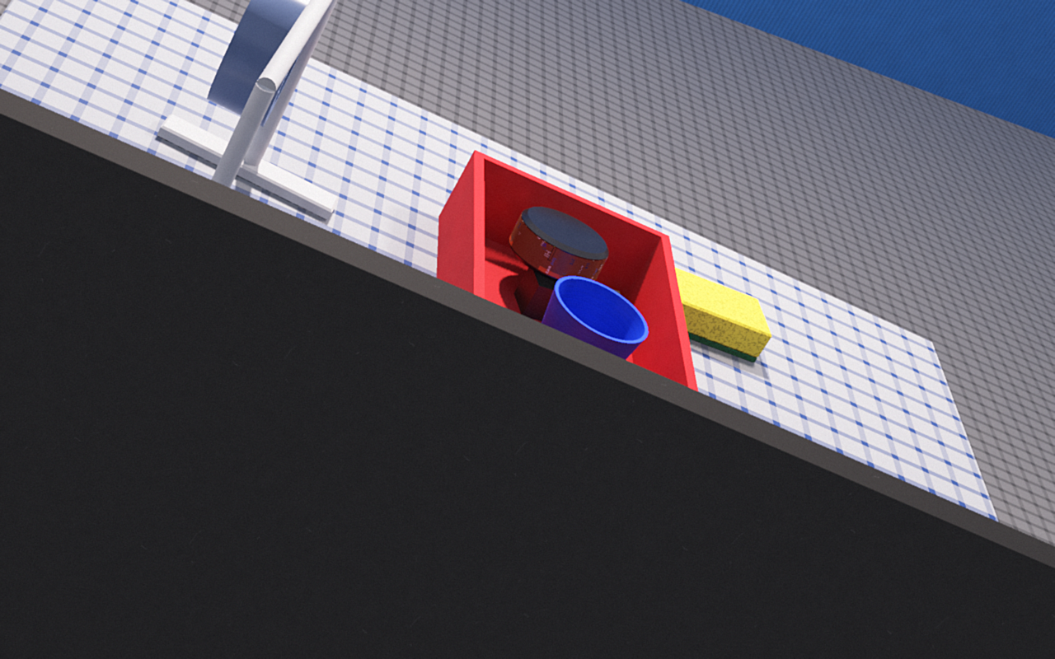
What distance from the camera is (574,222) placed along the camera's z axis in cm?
163.3

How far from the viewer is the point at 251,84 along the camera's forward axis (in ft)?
4.558

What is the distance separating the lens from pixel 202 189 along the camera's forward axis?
2.500 ft

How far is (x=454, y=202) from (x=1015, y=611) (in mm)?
856

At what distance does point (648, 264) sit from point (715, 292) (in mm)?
89

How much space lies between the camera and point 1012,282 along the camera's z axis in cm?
482.2

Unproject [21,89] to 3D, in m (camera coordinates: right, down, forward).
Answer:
(-0.415, -0.197, 1.502)

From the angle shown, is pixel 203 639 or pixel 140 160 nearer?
pixel 140 160

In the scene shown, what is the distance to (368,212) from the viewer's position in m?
1.615

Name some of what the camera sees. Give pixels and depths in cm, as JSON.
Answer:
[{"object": "can", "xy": [557, 245], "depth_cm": 157.3}]

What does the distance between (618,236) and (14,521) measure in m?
0.916

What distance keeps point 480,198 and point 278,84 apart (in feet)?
1.211

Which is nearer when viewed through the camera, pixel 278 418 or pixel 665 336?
pixel 278 418

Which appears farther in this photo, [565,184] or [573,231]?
[565,184]

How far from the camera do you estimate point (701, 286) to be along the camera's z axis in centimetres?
173.7

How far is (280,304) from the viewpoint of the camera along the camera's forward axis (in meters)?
0.780

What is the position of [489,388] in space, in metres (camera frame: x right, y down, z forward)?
(-0.017, 0.026, 0.802)

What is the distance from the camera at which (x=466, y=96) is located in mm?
4090
